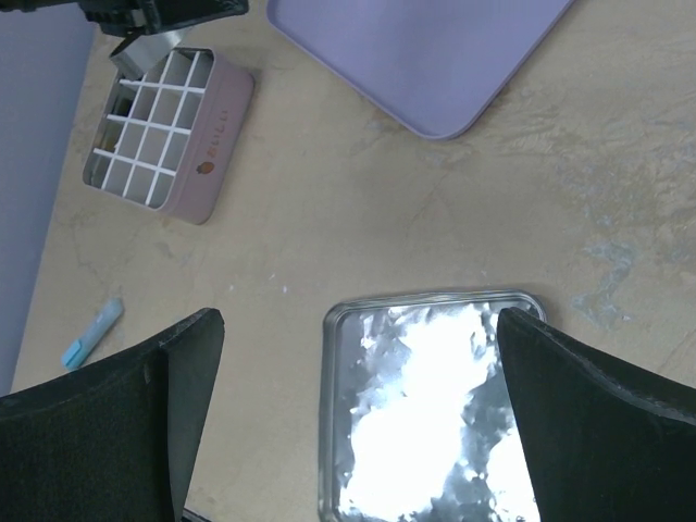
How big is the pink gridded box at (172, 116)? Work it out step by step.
Actual size ≈ 18.3 cm
Edge pixels: (142, 206), (197, 48)
Size in the image = √((197 − 142)² + (206 − 48)²) = 167 px
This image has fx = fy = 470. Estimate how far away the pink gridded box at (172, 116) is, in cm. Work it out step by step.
Depth = focal length × actual size ÷ size in the image = 470 × 18.3 ÷ 167 = 51.5 cm
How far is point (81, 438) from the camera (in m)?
0.07
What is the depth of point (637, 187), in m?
0.32
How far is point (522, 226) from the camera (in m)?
0.35
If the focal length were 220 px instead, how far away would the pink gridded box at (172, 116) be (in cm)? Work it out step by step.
Depth = focal length × actual size ÷ size in the image = 220 × 18.3 ÷ 167 = 24.1 cm
